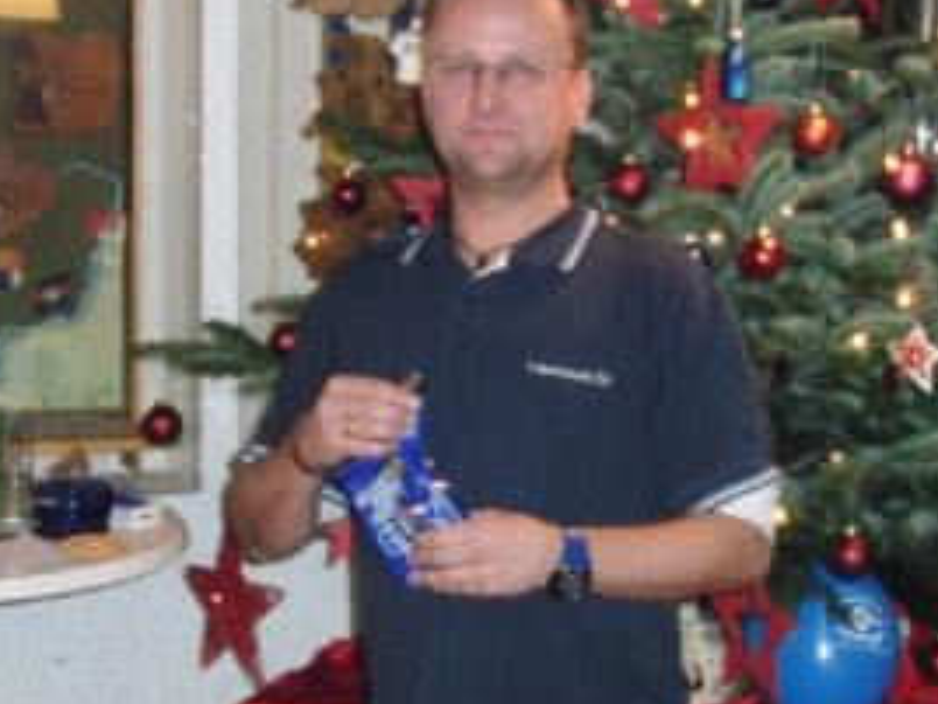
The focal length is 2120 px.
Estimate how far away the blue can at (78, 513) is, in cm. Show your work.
Opposite edges: (30, 508), (114, 508)
Actual size ≈ 10.6 cm
Apparent size = 114 - 30 = 84 px
Depth = focal length · actual size / apparent size = 2120 · 10.6 / 84 = 267.5 cm
